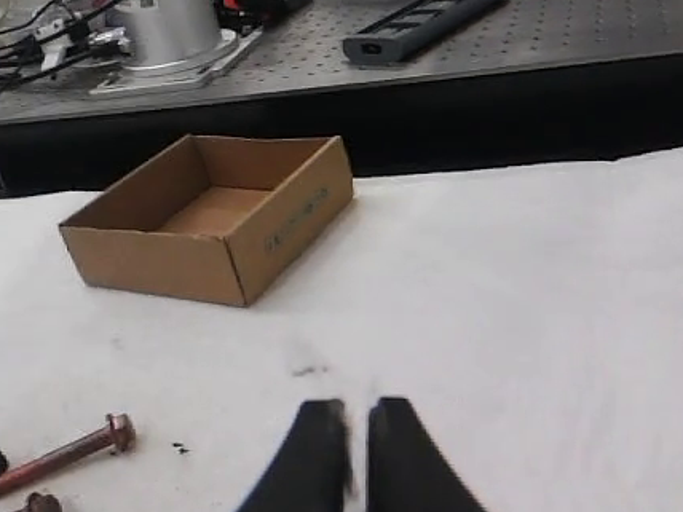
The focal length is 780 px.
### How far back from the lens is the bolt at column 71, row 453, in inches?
Roughly 16.2 inches.

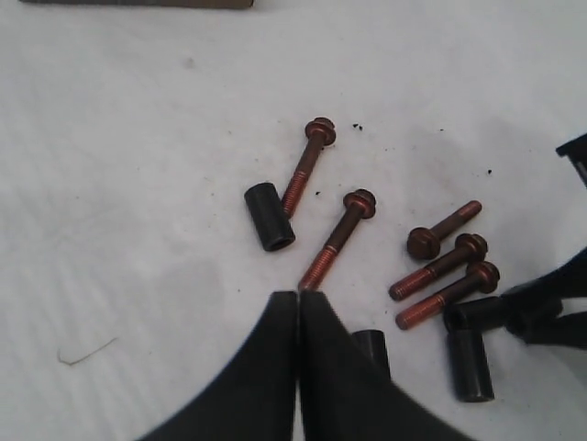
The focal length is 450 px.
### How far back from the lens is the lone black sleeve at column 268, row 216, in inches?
Roughly 9.1 inches.

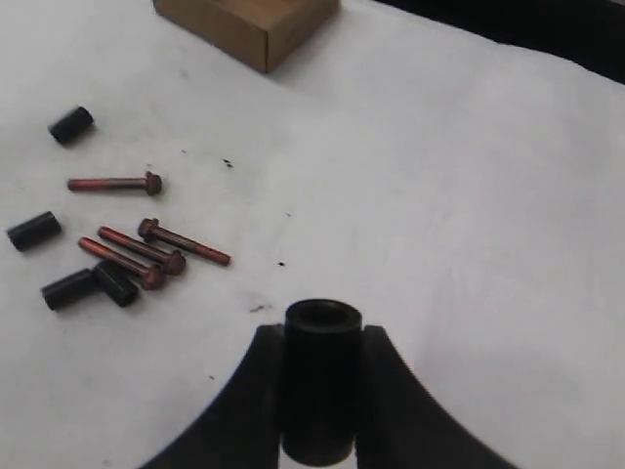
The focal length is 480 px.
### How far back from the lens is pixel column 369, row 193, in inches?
Roughly 17.0 inches.

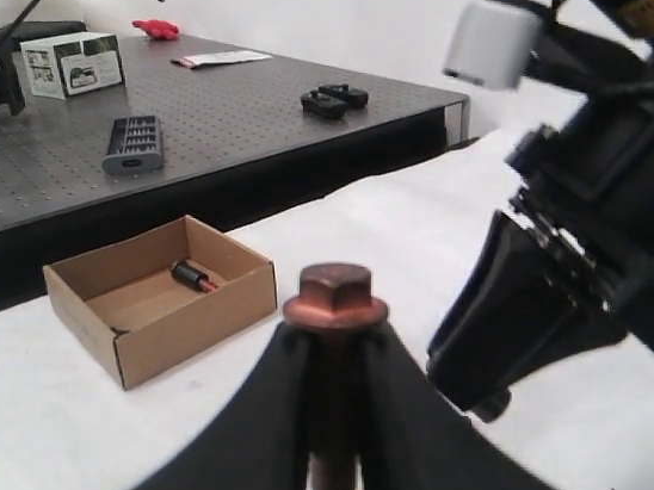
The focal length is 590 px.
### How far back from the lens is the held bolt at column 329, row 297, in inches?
Roughly 4.0 inches.

